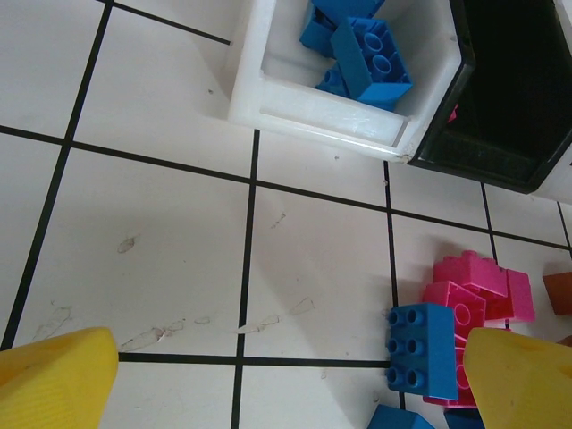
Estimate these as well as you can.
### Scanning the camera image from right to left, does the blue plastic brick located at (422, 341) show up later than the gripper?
no

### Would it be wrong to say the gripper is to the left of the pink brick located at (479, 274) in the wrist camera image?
no

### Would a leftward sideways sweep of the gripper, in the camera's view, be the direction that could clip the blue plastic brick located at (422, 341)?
no

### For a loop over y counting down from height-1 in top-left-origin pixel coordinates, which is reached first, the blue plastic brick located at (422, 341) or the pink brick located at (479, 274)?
the blue plastic brick

